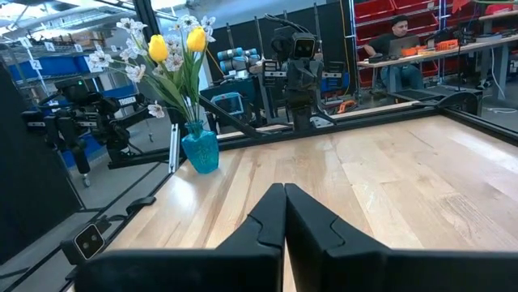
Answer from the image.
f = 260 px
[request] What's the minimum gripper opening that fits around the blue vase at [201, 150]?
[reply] ~3.1 inches
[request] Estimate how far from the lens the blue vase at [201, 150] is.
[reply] ~22.8 inches
